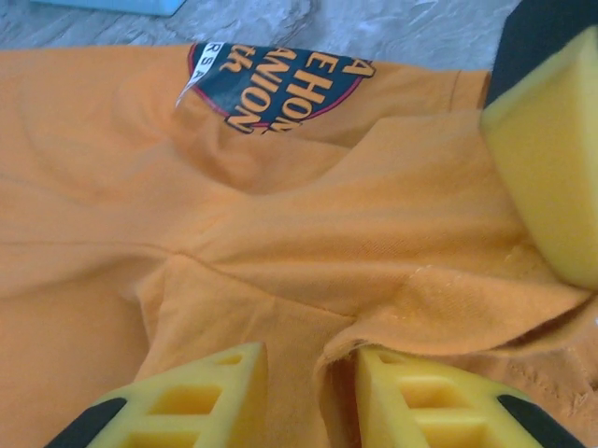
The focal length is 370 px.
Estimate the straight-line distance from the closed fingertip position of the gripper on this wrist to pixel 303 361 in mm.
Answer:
18

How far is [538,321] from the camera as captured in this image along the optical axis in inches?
2.65

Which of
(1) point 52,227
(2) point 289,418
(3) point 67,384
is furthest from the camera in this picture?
(1) point 52,227

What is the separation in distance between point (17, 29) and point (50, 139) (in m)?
0.221

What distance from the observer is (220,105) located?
292 mm

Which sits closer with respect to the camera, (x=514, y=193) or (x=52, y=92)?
(x=514, y=193)

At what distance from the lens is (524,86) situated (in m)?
0.061

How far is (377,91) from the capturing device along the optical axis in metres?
0.276

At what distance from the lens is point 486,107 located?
0.253 feet

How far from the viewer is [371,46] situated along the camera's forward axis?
0.304 metres

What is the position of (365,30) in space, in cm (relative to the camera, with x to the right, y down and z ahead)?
(5.4, -16.8, 31.5)

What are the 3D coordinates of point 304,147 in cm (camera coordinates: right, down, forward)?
(0.0, -4.8, 22.8)

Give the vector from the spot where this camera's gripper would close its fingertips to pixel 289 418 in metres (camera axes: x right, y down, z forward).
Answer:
(-0.006, 0.023, 0.017)

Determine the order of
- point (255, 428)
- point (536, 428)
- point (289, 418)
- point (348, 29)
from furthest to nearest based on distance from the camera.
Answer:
point (348, 29) → point (289, 418) → point (255, 428) → point (536, 428)

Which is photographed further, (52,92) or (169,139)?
(52,92)

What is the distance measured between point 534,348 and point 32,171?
363mm

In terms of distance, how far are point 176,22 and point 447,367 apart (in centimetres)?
41.6

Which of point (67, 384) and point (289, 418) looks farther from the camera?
point (67, 384)

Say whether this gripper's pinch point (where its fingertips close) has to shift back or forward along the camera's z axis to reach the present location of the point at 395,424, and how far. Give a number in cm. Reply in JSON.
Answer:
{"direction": "back", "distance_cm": 3.7}

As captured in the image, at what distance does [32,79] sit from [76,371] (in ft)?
1.045

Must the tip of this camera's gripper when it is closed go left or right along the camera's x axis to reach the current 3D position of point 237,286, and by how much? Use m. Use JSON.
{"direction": "left", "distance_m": 0.024}

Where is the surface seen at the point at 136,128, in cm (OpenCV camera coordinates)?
(-13.9, -8.0, 30.4)

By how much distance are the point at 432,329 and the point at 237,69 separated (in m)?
0.278

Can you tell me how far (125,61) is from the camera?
0.356m

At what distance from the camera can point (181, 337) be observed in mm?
127

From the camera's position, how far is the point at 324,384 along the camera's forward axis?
0.099 m
